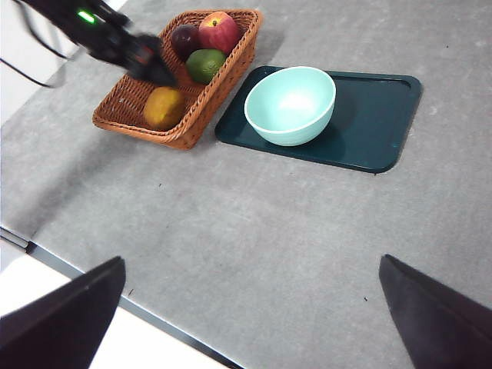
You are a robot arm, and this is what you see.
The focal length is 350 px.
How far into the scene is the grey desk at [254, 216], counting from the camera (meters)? 0.435 m.
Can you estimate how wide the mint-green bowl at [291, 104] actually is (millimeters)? 120 mm.
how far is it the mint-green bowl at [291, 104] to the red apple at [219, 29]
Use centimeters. 18.4 cm.
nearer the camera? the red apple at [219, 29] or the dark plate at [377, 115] The dark plate.
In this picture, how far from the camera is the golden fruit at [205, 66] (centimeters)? 55.6 cm.
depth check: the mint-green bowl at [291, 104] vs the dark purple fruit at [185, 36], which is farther The dark purple fruit.
